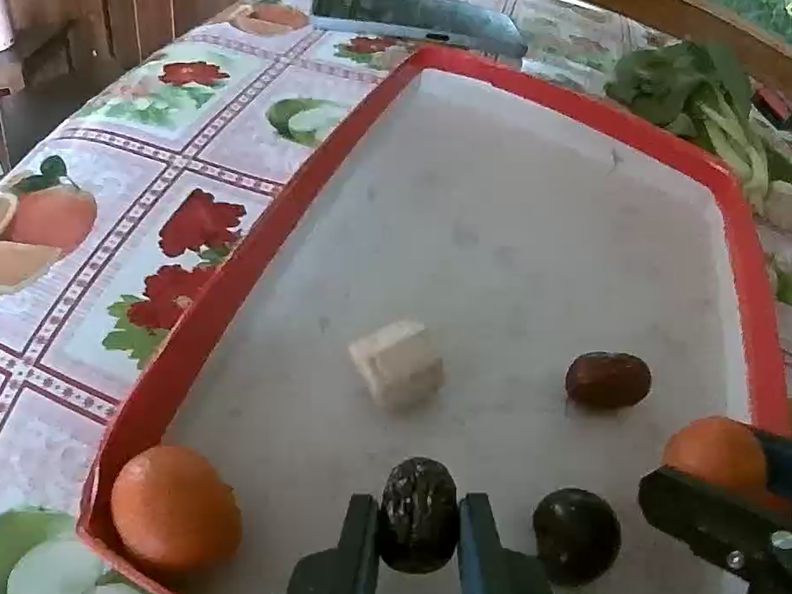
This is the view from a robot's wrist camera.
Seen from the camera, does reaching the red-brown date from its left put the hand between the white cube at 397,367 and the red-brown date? yes
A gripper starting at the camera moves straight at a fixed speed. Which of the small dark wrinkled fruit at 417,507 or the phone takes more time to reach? the phone
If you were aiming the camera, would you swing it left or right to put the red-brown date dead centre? right
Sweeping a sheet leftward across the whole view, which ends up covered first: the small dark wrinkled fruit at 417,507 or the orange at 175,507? the small dark wrinkled fruit
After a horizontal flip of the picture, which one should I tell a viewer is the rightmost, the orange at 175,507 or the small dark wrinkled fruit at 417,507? the orange
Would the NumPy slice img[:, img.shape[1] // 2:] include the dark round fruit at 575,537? yes
